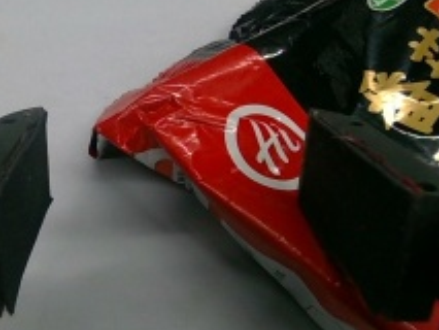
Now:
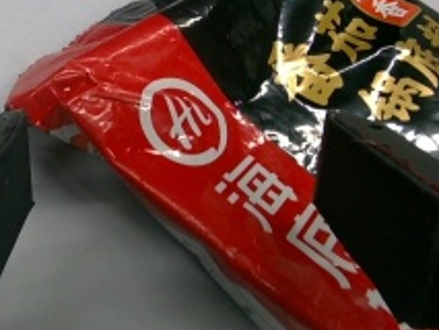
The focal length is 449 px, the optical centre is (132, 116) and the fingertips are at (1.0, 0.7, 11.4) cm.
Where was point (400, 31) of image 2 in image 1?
out of view
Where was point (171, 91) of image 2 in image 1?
[257, 117]
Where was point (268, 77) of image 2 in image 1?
[361, 105]
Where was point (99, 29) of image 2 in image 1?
[182, 65]
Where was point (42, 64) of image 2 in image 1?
[127, 96]
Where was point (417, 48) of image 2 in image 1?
out of view
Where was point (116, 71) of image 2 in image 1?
[201, 95]
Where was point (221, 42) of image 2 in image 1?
[307, 70]
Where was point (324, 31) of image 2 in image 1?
[421, 59]
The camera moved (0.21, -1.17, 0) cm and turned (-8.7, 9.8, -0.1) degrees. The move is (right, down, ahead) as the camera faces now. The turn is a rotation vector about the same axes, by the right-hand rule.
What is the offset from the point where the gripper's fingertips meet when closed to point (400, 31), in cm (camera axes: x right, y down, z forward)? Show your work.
Same point in image 1: out of view, so can't triangulate
Depth by eye ~ 15.1 cm
Right of the camera = (x - centre x) * depth / focal length = (400 - 132) * 15.1 / 449 = 9.0 cm
Down from the camera = (y - centre y) * depth / focal length = (31 - 116) * 15.1 / 449 = -2.9 cm
From the fingertips = (right, down, depth) - fingertips = (9.0, -2.9, 15.1) - (1.0, 0.7, 11.4) = (8.0, -3.6, 3.7) cm
Is that point where the fingertips would close? no
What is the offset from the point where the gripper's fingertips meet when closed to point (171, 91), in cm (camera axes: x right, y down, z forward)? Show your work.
Same point in image 1: (257, 117)
Lens distortion: small
Without the rotation = (257, 117) rotated by (8.7, -9.8, 0.1) degrees = (178, 49)
Disparity in y = 49 - 91 = -42 px
Pixels from centre = 49 - 116 = -67 px
Depth = (focal length * move down - pixels from centre * move ahead) / disparity = (449 * (-1.17) - (-67) * 0) / (-42) = (-525.33 - 0) / (-42) = -525.33 / (-42) = 12.5 cm
Right of the camera = (x - centre x) * depth / focal length = (171 - 132) * 12.5 / 449 = 1.1 cm
Down from the camera = (y - centre y) * depth / focal length = (91 - 116) * 12.5 / 449 = -0.7 cm
From the fingertips = (right, down, depth) - fingertips = (1.1, -0.7, 12.5) - (1.0, 0.7, 11.4) = (0.1, -1.4, 1.1) cm
Is that point where the fingertips would close? no
